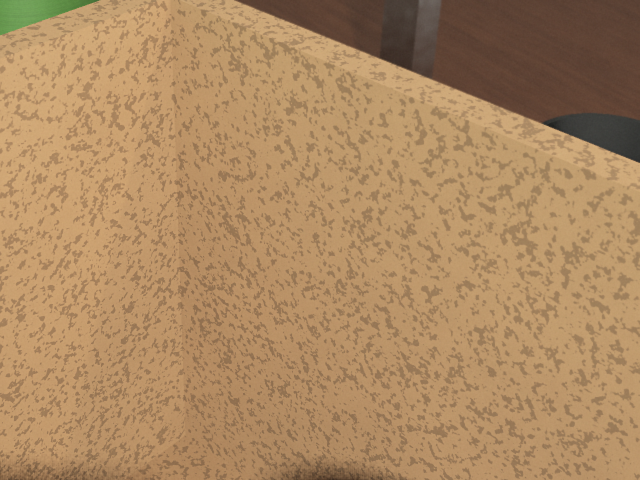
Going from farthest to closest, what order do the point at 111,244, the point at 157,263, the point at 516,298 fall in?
the point at 157,263 → the point at 111,244 → the point at 516,298

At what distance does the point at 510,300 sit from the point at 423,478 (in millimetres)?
98

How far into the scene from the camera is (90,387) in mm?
435

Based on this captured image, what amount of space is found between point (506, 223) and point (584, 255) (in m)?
0.026

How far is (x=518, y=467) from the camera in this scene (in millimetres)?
364

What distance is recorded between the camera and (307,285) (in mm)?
398

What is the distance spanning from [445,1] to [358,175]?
237.7cm

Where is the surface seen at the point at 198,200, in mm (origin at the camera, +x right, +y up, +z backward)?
(-47, 15, -420)

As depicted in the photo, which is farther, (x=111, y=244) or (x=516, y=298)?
(x=111, y=244)

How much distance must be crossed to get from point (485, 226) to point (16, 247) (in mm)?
161

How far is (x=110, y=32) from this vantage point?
0.365m

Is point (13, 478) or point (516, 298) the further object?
point (13, 478)

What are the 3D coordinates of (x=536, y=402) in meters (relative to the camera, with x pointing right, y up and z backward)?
(0.069, -0.052, -0.346)

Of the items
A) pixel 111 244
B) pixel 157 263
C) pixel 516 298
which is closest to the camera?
pixel 516 298

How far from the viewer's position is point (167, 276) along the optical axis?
445 mm

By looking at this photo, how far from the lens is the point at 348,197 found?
363mm

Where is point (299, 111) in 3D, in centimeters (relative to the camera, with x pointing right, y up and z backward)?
(-0.7, 4.3, -36.1)

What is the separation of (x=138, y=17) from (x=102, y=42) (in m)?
0.017

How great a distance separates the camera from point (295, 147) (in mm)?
370

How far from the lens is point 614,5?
267.6 centimetres

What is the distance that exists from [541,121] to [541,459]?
1.874 metres

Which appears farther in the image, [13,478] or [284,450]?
[284,450]

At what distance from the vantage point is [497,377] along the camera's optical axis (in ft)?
1.158
